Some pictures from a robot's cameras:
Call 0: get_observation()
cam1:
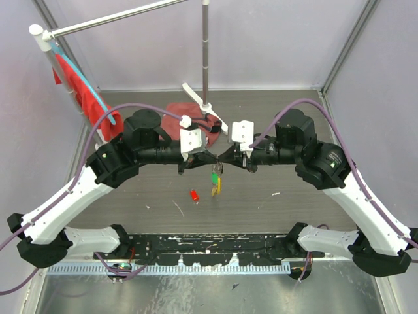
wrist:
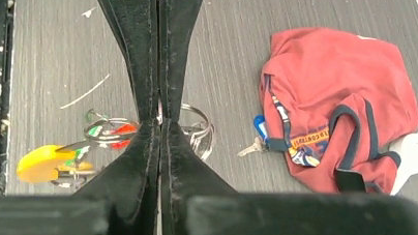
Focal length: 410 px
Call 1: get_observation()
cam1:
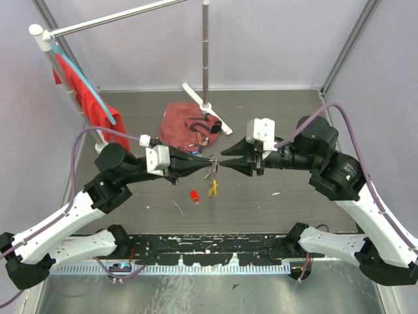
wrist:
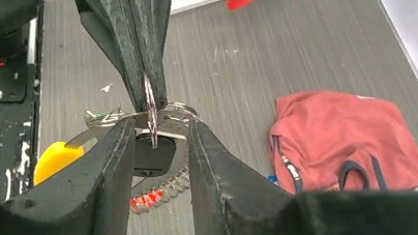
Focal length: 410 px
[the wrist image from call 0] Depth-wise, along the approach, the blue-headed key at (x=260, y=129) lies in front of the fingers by 0.231 m.
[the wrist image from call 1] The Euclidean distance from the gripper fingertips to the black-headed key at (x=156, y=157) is 0.038 m.
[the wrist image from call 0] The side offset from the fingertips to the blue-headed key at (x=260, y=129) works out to 0.134 m right.
